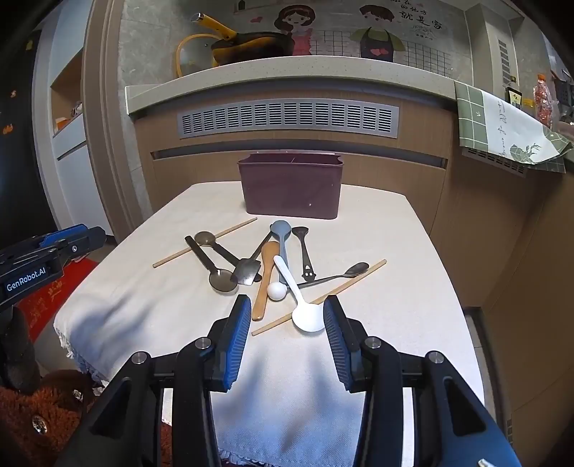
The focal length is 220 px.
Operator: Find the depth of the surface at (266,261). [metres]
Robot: 0.297
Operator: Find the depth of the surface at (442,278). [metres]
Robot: 0.254
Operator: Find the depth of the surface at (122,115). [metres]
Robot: 0.470
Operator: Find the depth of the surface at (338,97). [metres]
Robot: 0.414
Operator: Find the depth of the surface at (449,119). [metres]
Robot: 0.360
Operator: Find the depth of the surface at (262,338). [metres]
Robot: 0.205
